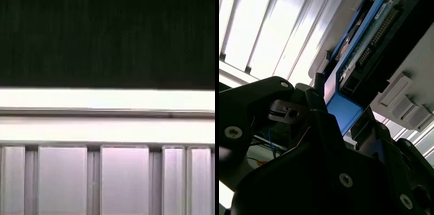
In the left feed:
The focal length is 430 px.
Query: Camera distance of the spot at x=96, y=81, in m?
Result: 1.104 m
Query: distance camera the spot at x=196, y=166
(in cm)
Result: 27.4 cm
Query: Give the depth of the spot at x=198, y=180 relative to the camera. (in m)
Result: 0.273 m
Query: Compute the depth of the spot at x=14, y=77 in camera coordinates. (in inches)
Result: 43.2 in
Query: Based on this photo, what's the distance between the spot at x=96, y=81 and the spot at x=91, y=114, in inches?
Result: 32.6 in
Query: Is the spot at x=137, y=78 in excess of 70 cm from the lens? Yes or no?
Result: Yes
